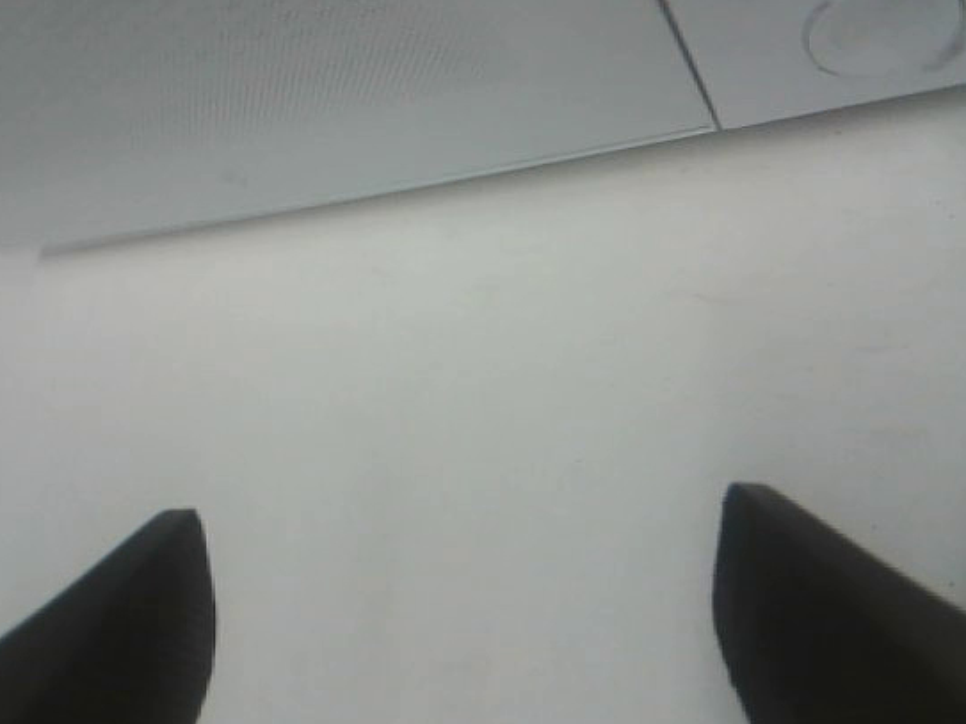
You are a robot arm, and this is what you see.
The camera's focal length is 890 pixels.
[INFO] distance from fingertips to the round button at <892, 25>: 7.0 inches
